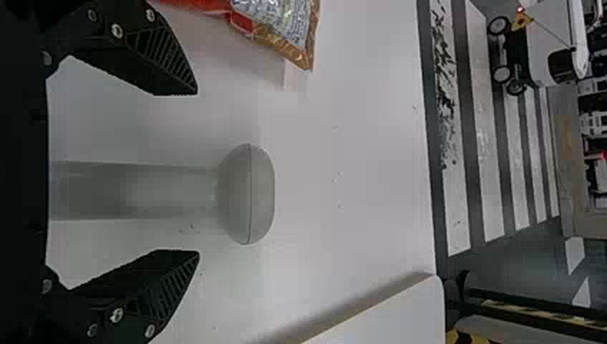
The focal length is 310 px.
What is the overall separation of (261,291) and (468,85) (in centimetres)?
298.1

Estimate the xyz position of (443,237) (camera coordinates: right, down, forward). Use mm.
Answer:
(929, 459, 2138)

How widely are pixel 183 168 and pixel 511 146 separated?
13.113 ft

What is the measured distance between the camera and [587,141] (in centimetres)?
711.9

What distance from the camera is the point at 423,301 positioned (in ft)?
1.35

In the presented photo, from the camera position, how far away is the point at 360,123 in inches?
15.06

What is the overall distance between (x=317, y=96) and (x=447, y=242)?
2161 mm

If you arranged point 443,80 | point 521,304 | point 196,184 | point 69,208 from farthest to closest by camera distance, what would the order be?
1. point 443,80
2. point 521,304
3. point 196,184
4. point 69,208

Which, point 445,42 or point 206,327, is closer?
point 206,327

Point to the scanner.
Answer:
(246, 194)

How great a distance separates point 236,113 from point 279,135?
0.05m

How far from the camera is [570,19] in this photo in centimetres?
274.9

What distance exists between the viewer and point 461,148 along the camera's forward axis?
2.49 m

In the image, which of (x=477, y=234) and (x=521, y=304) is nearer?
(x=521, y=304)

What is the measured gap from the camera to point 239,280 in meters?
0.26

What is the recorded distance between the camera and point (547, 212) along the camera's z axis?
14.333 ft

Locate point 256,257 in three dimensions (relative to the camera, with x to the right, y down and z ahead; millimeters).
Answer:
(-44, 75, 268)

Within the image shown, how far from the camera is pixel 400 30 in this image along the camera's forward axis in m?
0.47
